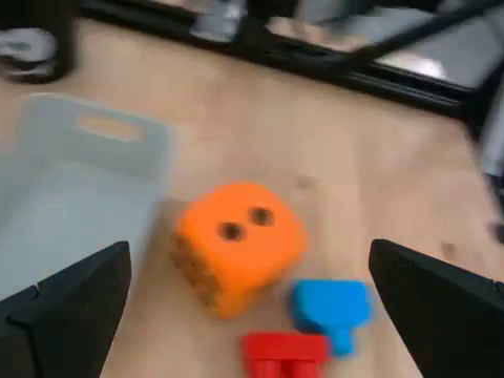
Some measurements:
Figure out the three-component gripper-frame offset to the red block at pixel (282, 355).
Right by 0.039 meters, down by 0.146 meters and forward by 0.100 meters

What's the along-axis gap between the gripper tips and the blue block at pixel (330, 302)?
0.135 meters

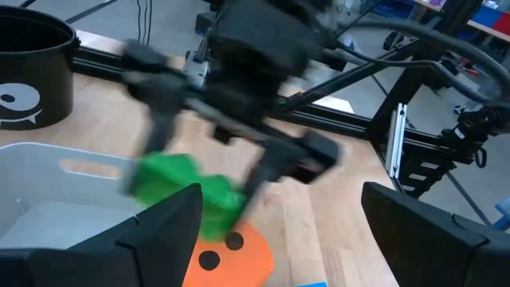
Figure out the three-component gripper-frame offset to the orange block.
Left by 0.030 meters, down by 0.108 meters and forward by 0.070 meters

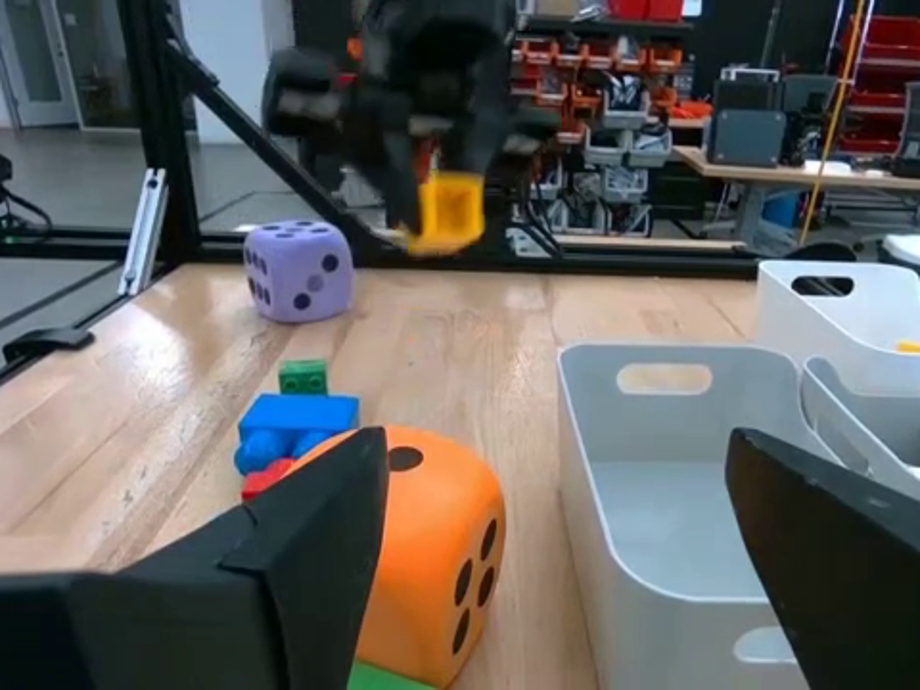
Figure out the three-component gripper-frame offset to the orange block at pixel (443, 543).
Left by 0.032 meters, down by 0.085 meters and forward by 0.084 meters

